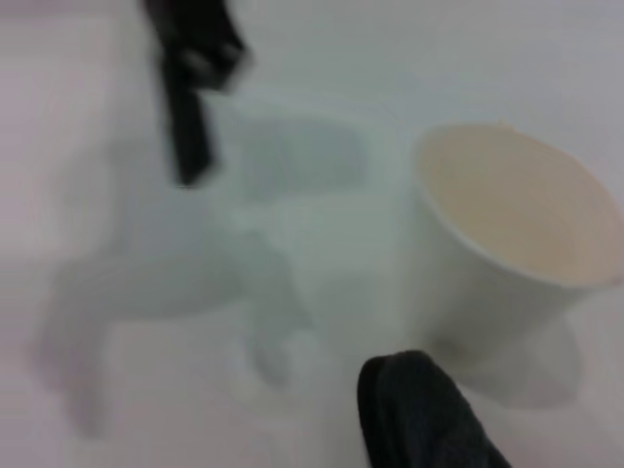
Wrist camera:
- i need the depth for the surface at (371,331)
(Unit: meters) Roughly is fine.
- 0.26 meters.
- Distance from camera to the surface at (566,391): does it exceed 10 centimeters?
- yes
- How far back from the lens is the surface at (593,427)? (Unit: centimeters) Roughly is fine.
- That's 25 centimeters.
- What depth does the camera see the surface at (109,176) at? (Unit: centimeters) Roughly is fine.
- Its depth is about 29 centimeters.
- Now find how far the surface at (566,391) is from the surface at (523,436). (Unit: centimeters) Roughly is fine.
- Best guess: 3 centimeters.
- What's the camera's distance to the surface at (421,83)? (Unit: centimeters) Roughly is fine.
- Around 39 centimeters.
